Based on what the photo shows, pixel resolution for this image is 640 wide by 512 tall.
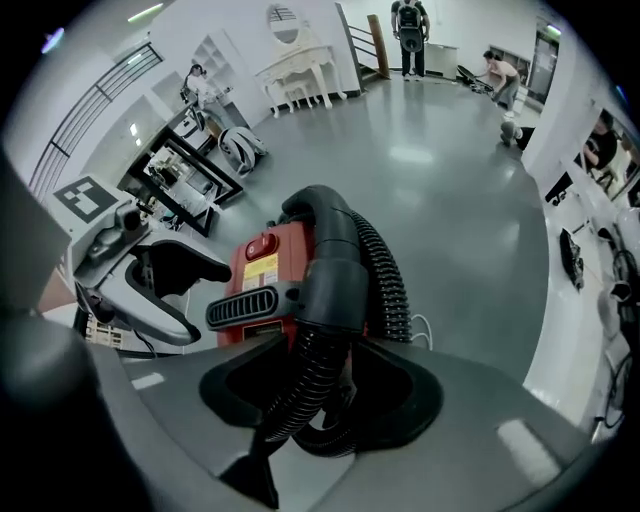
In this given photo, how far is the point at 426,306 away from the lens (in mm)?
456

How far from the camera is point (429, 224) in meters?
0.57

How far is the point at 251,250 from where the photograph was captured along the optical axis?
221 millimetres

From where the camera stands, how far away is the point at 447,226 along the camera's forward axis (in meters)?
0.53

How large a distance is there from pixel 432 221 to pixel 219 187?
173.9cm

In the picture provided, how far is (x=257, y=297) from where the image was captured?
5.35 inches

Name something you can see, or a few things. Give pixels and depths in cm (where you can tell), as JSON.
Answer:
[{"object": "white dressing table", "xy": [295, 71]}, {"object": "vacuum cleaner", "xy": [261, 269], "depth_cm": 20.4}, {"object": "corrugated vacuum hose", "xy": [386, 280]}]

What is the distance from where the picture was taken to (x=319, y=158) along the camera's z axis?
1.01 metres

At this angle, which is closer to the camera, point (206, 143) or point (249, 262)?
point (249, 262)

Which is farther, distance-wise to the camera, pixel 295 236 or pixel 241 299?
pixel 295 236

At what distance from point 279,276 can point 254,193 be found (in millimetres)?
1142

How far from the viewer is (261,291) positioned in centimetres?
13.7

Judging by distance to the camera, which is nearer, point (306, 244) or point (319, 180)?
point (306, 244)

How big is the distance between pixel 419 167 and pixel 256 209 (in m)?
1.07

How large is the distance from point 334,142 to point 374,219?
0.87 metres

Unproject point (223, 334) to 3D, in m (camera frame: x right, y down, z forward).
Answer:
(-0.131, 0.102, 0.177)

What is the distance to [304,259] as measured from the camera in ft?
0.61

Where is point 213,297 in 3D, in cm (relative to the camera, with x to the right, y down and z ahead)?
(-63.6, 22.4, 79.6)
